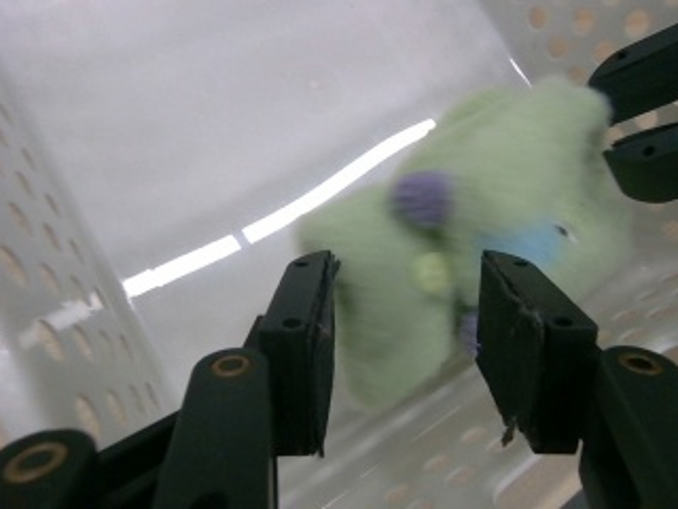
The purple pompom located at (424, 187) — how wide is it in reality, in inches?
0.6 in
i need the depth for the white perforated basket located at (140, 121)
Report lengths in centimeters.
16.1 cm
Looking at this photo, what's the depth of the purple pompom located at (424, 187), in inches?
4.5 in
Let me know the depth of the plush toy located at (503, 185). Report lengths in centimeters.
12.8 cm
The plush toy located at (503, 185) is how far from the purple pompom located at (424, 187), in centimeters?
2.7 cm
